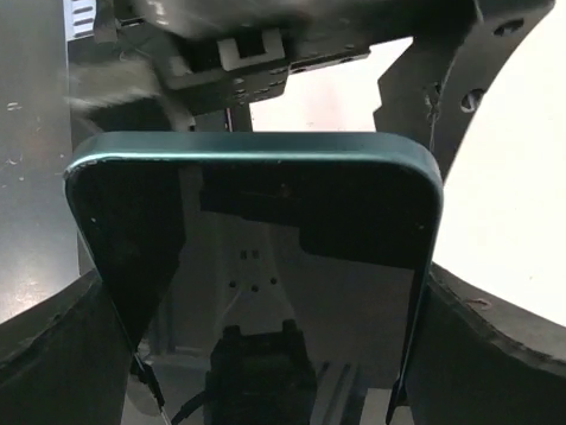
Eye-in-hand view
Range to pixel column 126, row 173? 0.097 metres.
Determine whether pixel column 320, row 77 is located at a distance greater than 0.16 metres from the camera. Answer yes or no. Yes.
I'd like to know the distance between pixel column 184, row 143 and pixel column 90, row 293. 0.040 metres.
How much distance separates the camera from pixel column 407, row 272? 0.110 metres.
